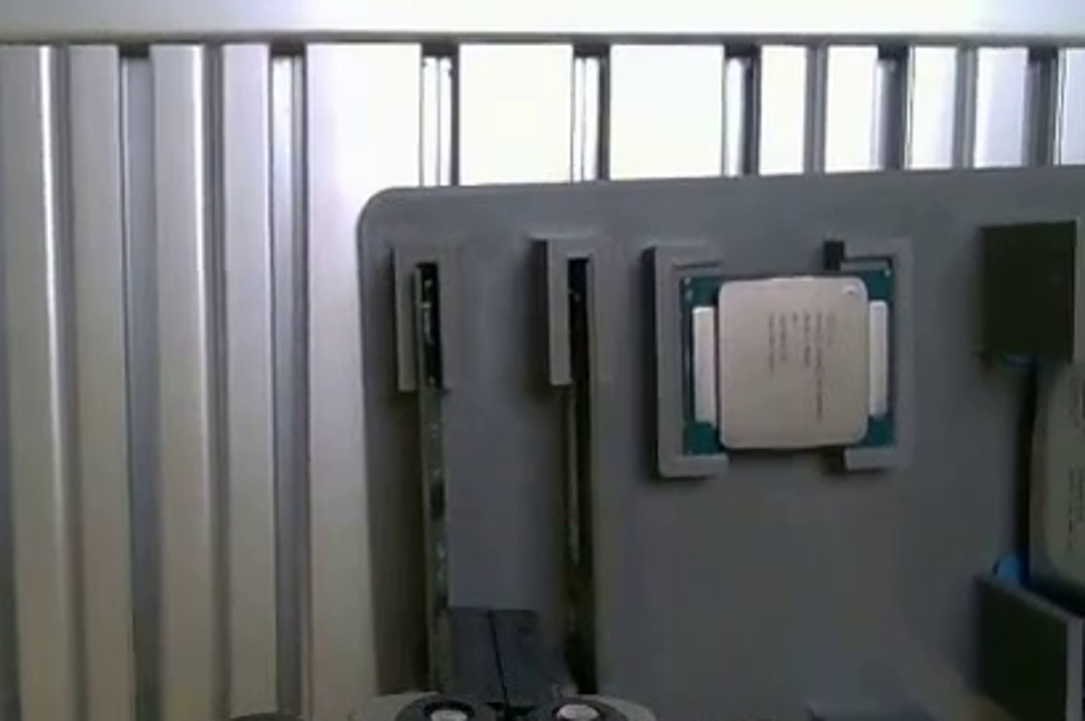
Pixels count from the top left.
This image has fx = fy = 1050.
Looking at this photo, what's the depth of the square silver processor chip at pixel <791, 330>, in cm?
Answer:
25.8
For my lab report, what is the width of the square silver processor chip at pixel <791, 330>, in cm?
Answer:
3.8
